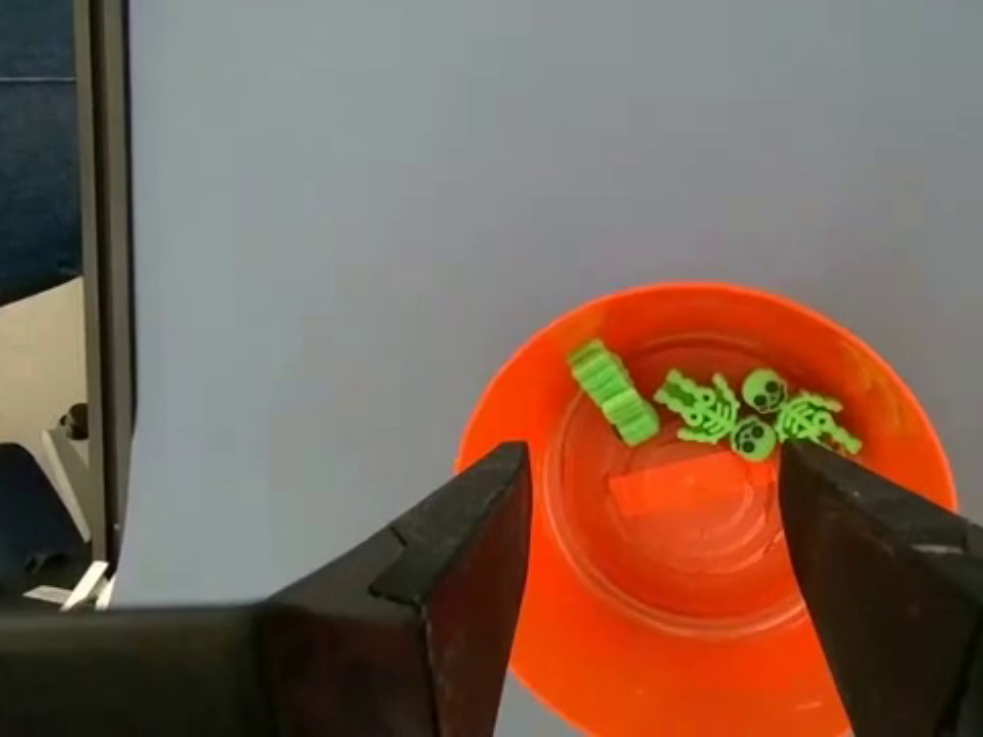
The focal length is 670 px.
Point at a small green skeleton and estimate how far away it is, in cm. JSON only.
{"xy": [707, 406], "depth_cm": 18.3}
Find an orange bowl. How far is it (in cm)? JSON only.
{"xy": [666, 645], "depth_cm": 19.5}
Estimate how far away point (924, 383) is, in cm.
18.1
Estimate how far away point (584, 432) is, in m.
0.200
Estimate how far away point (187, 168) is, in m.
0.226
